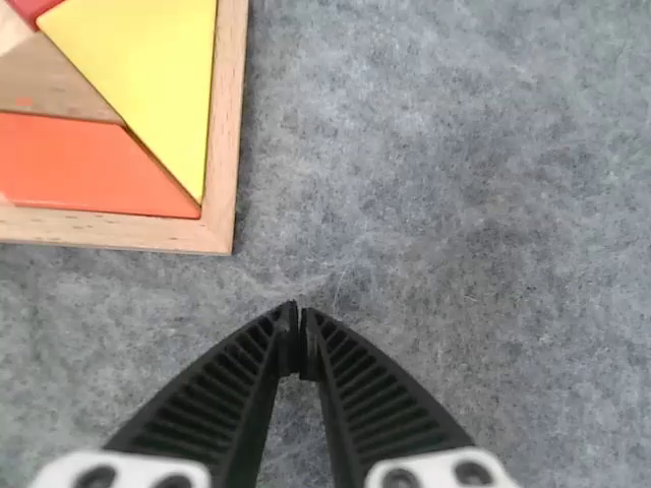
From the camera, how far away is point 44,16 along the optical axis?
0.442 ft

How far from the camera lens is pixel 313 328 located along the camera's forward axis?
0.117 metres

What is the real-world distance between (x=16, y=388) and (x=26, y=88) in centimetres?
8.3

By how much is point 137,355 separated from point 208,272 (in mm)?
30

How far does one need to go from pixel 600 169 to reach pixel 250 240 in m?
0.127

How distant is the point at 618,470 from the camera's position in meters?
0.151

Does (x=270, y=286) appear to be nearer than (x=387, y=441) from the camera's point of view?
No

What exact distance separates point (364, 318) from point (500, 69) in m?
0.101

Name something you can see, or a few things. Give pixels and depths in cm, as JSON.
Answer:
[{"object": "tray", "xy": [236, 122], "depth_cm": 14.2}]

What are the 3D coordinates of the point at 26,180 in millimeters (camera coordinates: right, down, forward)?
(-80, -16, 126)

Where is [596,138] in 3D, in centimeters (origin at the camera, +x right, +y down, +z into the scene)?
(10.0, -3.6, 16.8)

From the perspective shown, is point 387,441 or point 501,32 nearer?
point 387,441

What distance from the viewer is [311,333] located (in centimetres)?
11.5

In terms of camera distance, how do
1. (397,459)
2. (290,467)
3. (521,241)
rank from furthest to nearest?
(521,241) → (290,467) → (397,459)

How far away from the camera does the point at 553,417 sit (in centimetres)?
15.0

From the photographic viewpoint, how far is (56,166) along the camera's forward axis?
0.129 meters

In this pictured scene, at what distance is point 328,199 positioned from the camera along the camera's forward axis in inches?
5.80

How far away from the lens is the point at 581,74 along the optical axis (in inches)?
6.71
